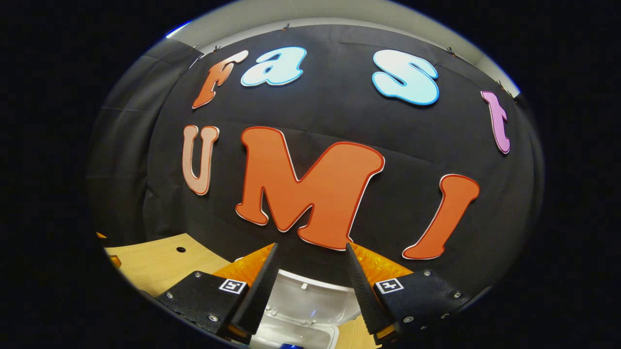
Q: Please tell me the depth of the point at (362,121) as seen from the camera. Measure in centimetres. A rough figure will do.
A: roughly 27 cm
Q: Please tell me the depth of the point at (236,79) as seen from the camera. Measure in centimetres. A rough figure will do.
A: roughly 33 cm
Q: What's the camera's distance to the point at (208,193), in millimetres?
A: roughly 413 mm
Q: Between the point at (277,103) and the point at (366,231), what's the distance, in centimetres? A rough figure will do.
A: roughly 38 cm
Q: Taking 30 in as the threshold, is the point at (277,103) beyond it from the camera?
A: no
